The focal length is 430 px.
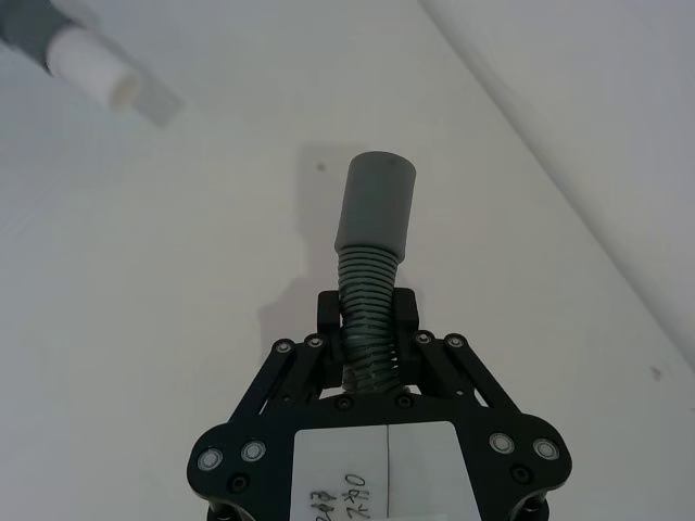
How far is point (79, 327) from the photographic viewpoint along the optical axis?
0.23m

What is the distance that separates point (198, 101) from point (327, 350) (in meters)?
0.22

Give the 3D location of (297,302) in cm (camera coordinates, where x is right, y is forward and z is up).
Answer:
(-3.1, 25.5, -2.5)

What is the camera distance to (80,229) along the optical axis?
0.24 meters

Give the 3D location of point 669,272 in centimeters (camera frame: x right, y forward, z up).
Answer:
(24.3, 32.1, -1.0)

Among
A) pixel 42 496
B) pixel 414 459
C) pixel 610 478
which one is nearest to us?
pixel 414 459

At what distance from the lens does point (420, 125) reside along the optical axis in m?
0.33

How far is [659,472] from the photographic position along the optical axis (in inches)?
11.14

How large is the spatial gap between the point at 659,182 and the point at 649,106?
52 mm

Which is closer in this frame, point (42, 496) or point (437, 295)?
point (42, 496)

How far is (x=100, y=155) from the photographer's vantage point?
0.26 metres

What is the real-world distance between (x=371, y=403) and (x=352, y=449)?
0.67 inches

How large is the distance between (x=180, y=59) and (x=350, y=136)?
0.13m

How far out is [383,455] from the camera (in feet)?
0.32

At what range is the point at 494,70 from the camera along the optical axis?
34.9 cm

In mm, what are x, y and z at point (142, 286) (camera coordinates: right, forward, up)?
(-117, 239, -14)

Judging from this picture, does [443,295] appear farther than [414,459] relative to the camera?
Yes

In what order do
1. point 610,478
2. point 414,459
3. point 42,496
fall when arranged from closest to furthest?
point 414,459
point 42,496
point 610,478

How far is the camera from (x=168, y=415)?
0.724 feet

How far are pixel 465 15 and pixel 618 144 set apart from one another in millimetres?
157

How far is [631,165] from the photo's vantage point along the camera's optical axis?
30.1 centimetres

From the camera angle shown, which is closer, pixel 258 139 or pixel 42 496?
pixel 42 496

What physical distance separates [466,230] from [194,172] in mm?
189
